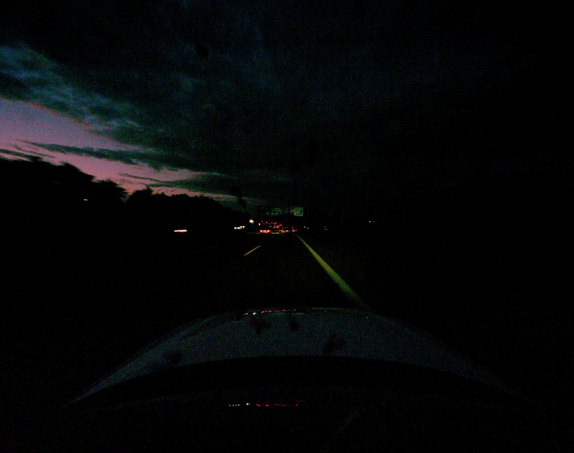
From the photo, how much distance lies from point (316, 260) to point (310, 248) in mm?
5637

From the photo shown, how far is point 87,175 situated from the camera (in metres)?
36.7

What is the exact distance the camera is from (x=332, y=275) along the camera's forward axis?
261 inches

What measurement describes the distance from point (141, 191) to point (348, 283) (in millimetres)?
67563

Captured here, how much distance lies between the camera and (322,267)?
7.94 m

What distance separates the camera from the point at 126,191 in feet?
146

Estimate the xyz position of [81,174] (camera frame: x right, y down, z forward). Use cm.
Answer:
(-3514, -836, 3609)

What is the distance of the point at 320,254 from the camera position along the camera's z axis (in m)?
11.8

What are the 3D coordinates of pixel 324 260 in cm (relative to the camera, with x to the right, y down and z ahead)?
(152, 155, 957)

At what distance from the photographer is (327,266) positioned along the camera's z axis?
814 centimetres

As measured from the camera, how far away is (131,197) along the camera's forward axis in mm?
56495

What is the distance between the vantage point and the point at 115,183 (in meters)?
43.1

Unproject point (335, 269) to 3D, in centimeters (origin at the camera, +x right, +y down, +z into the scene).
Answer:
(158, 153, 756)

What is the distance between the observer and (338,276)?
21.3 feet
